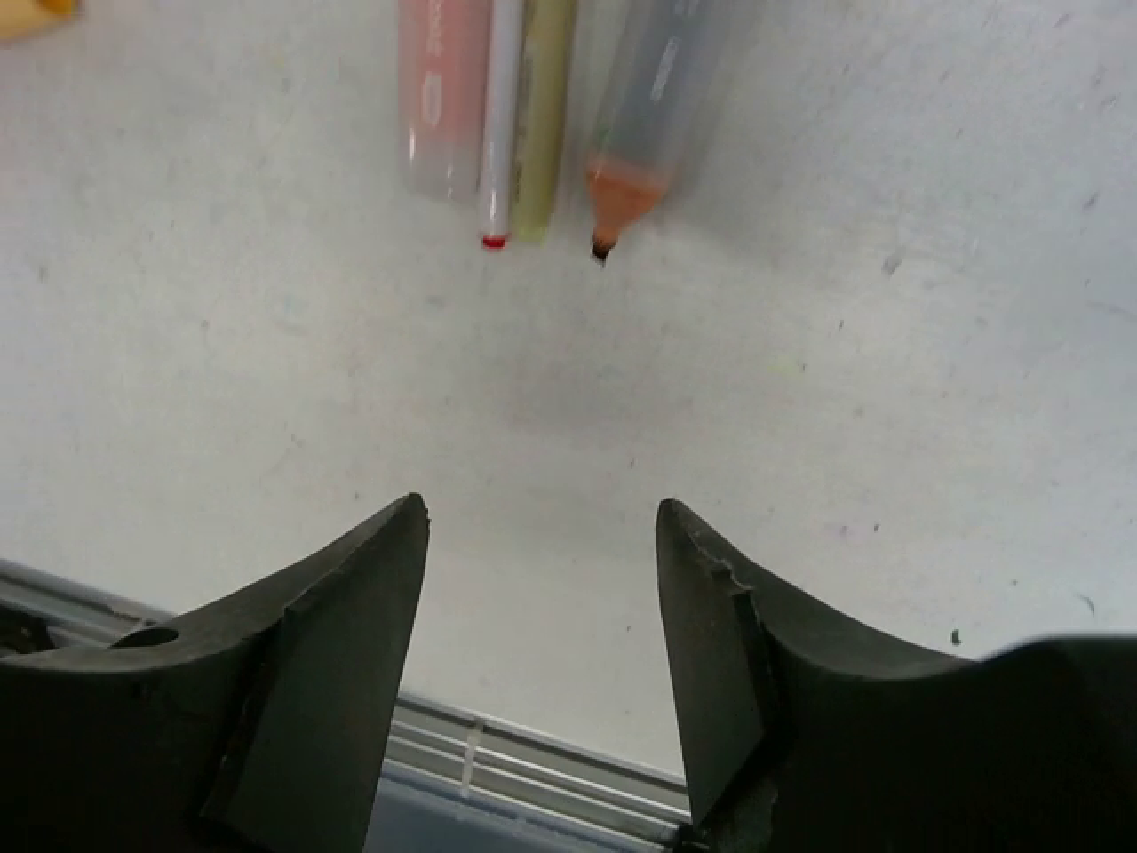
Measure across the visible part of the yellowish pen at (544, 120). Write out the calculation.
Physical size ≈ 1.2 cm
Edge pixels: (518, 118), (564, 122)
Size in pixels = sqrt((564 - 518)^2 + (122 - 118)^2) = 46 px
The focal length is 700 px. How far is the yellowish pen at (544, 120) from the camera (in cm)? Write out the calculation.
Distance from the camera = focal length * physical size / size in pixels = 700 * 1.2 / 46 = 18.3 cm
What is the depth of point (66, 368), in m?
0.291
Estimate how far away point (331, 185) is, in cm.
21.7
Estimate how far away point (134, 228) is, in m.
0.242
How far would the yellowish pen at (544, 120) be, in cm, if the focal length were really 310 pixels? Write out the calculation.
Distance from the camera = focal length * physical size / size in pixels = 310 * 1.2 / 46 = 8.1 cm
